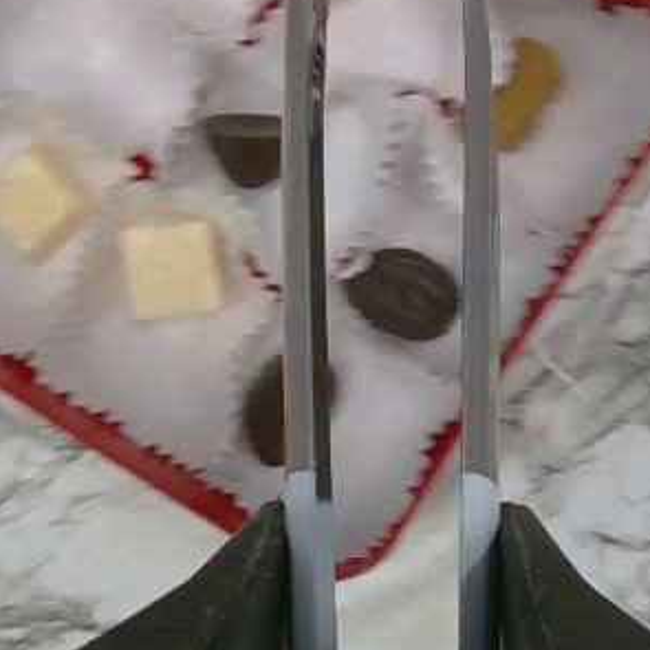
> Which direction word would mislead someone about where the dark chocolate located at <245, 135> is relative to the brown chocolate located at <406, 296>, right or left?
right
> Knock the brown chocolate located at <406, 296> into the dark chocolate located at <245, 135>: which way does the dark chocolate located at <245, 135> go on camera, left or right?
left
